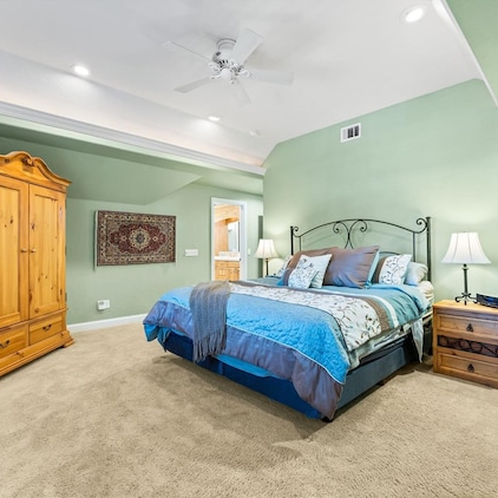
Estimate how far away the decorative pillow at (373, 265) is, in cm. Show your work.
Edge pixels: (380, 251), (365, 286)
Actual size: about 40.8 cm
Size in the image = sqrt((380 - 365)^2 + (286 - 251)^2) = 38 px
Focal length: about 300 px
Depth = focal length * actual size / size in the image = 300 * 40.8 / 38 = 322.1 cm
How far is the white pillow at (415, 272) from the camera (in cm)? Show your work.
Edge pixels: (419, 262), (414, 285)
Actual size: about 25.6 cm
Size in the image = sqrt((419 - 414)^2 + (285 - 262)^2) = 24 px
Depth = focal length * actual size / size in the image = 300 * 25.6 / 24 = 320.0 cm
